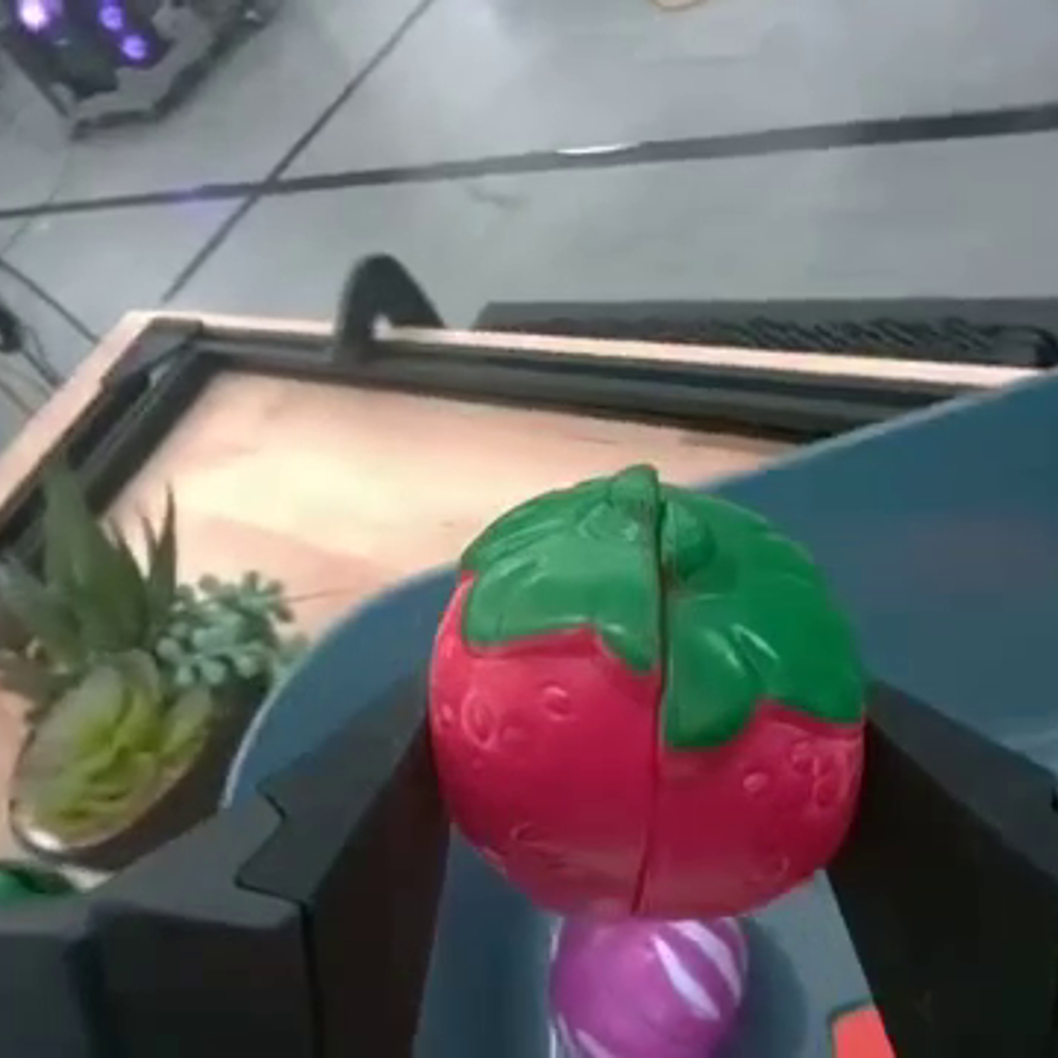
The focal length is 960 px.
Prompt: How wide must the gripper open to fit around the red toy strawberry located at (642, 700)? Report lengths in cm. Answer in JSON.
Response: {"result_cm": 3.8}

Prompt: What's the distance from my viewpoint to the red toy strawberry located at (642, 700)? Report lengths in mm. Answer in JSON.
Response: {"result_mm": 78}

